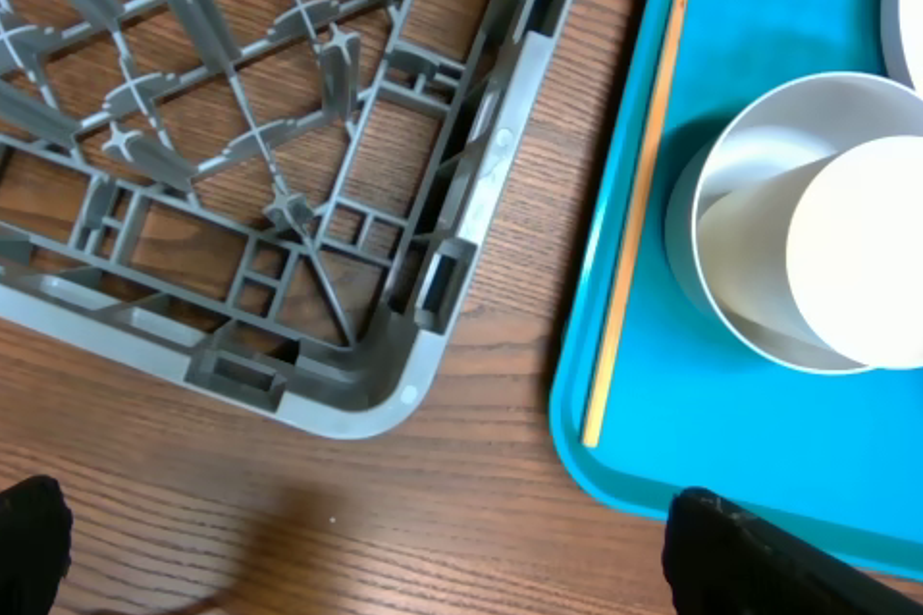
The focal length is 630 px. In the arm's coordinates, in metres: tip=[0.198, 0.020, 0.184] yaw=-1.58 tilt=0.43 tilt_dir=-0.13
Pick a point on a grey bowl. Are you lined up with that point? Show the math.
Grey bowl: at (769, 149)
Where the gripper would land: (347, 384)
Gap right in the image ≈ 0.194 m
Gap up in the image ≈ 0.097 m
Image right, in the arm's axes = (cos(yaw), sin(yaw)) = (cos(-1.58), sin(-1.58)) = (-0.009, -1.000)
Image up, in the arm's axes = (-sin(yaw), cos(yaw)) = (1.000, -0.009)
Move = gap right × image right + gap up × image up = 0.194 × (-0.009, -1.000) + 0.097 × (1.000, -0.009) = (0.095, -0.195) m
Goal = tip + move = (0.198, 0.020) + (0.095, -0.195) = (0.293, -0.175) m
Length of the move = √(0.095² + (-0.195)²) = 0.217 m
Lined up (within 0.02 m)? 0.217 ≥ 0.02, so no
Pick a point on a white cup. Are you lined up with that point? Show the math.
White cup: at (889, 249)
Where the gripper would land: (347, 384)
Gap right in the image ≈ 0.180 m
Gap up in the image ≈ 0.047 m
Image right, in the arm's axes = (cos(yaw), sin(yaw)) = (cos(-1.58), sin(-1.58)) = (-0.009, -1.000)
Image up, in the arm's axes = (-sin(yaw), cos(yaw)) = (1.000, -0.009)
Move = gap right × image right + gap up × image up = 0.180 × (-0.009, -1.000) + 0.047 × (1.000, -0.009) = (0.045, -0.180) m
Goal = tip + move = (0.198, 0.020) + (0.045, -0.180) = (0.243, -0.160) m
Length of the move = √(0.045² + (-0.180)²) = 0.186 m
Lined up (within 0.02 m)? 0.186 ≥ 0.02, so no
